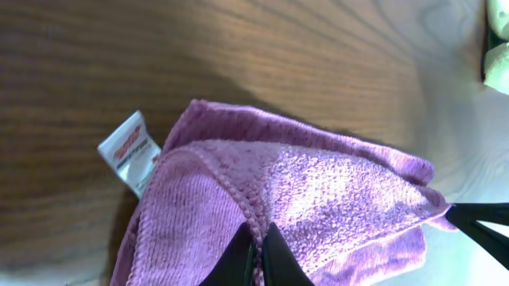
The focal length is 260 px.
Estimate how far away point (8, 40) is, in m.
0.090
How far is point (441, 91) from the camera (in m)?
0.350
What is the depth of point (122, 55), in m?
0.111
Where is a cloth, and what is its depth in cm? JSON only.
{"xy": [319, 198], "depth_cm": 16.8}
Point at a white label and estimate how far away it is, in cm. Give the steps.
Pixel: (130, 151)
Endpoints: (116, 129), (152, 168)
Size in pixels = √((152 − 116)² + (168 − 129)²) = 53 px
Actual size ≈ 2.3 cm
Depth = focal length × actual size / size in pixels = 260 × 2.3 / 53 = 11.3 cm
